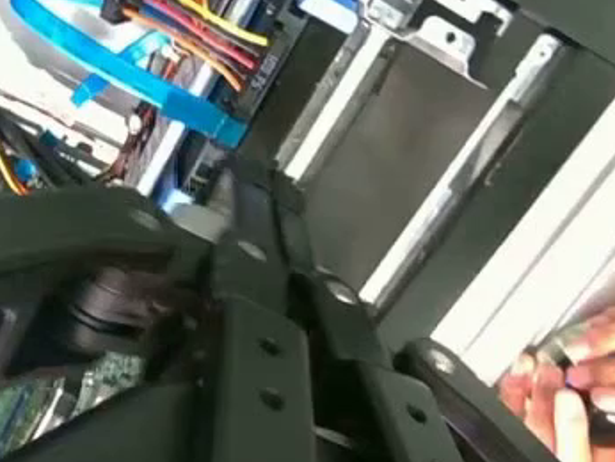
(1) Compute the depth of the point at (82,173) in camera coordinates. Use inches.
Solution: 11.9
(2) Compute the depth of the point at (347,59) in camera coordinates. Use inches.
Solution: 8.5
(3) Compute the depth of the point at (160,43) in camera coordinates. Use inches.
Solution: 10.8
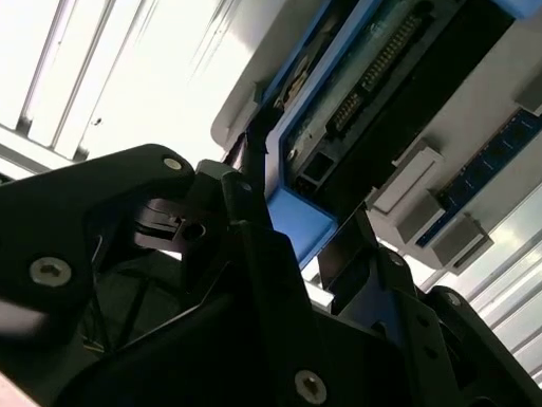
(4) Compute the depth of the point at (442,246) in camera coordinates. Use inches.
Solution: 12.0
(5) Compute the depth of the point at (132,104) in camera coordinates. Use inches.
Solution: 10.6
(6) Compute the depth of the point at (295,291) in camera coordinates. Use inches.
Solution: 3.1
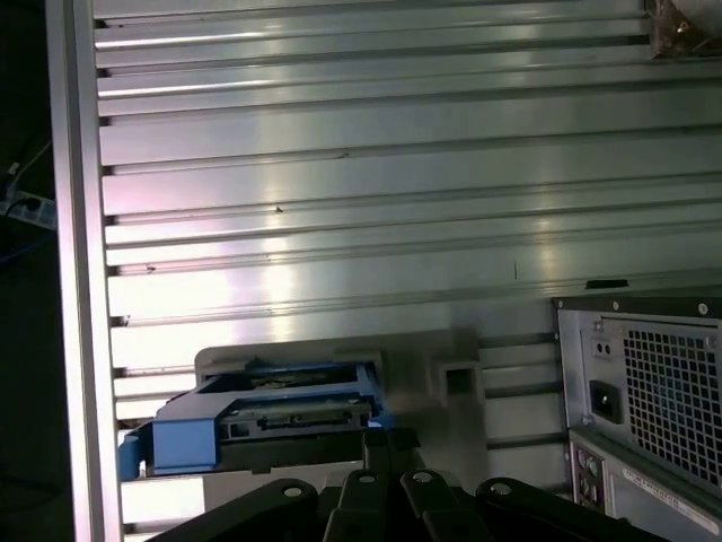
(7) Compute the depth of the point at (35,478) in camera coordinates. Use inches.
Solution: 44.7
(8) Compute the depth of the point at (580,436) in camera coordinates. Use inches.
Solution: 12.8
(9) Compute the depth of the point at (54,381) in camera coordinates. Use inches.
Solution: 45.0
